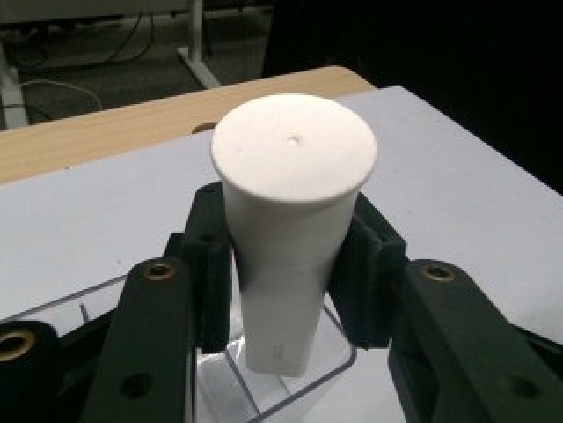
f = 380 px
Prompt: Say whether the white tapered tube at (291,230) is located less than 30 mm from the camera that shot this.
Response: no

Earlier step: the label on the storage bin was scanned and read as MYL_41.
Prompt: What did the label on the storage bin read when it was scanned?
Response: The storage bin's label read MYL_41.

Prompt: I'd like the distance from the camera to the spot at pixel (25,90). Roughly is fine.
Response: roughly 1350 mm

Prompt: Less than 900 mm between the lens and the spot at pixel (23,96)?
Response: no

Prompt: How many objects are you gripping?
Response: Just one

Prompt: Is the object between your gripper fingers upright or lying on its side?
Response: Upright

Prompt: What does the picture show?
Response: Your dark gripper is holding a white tapered object with a wide round top above a clear plastic container on a white tabletop.

